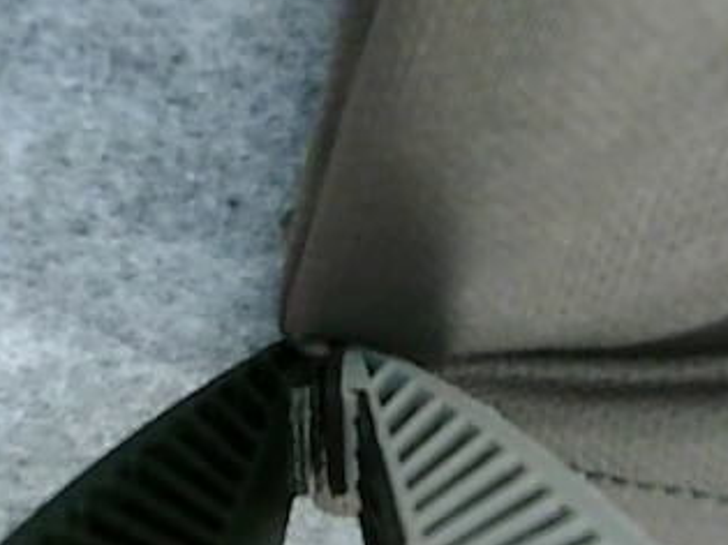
Prompt: which is deeper point (498,342) or point (176,504)
A) point (498,342)
B) point (176,504)
Response: A)

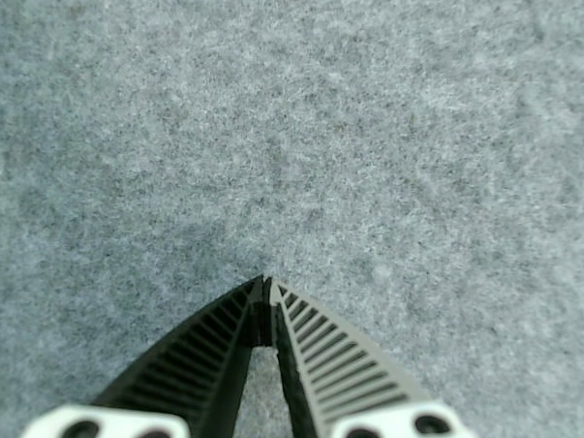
Prompt: which is deeper point (194,71) or point (399,421)
A) point (399,421)
B) point (194,71)
Response: B)

